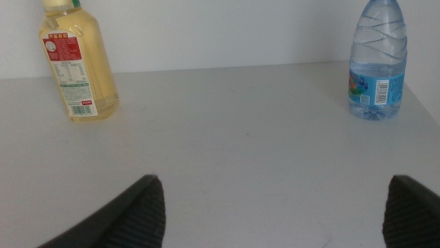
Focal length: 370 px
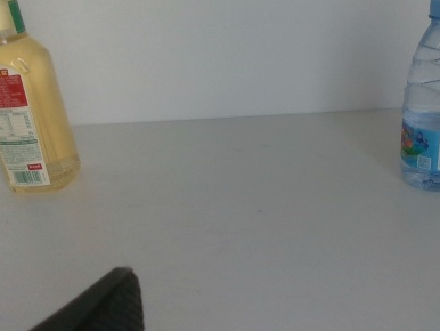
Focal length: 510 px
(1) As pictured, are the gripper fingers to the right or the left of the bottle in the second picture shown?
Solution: right
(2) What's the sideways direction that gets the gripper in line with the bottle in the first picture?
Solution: left
